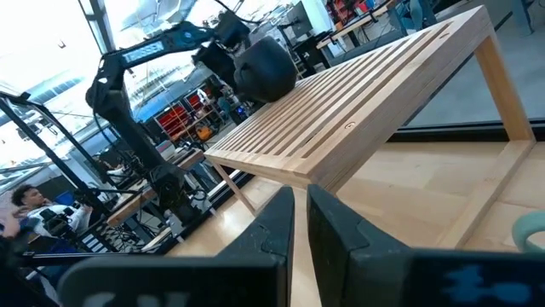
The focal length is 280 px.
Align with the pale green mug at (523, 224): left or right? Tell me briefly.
The lateral correction needed for the pale green mug at (523, 224) is to the right.

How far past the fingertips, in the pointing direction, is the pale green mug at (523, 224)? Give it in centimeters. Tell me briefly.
The axial distance from the jaws to the pale green mug at (523, 224) is 9.8 cm.

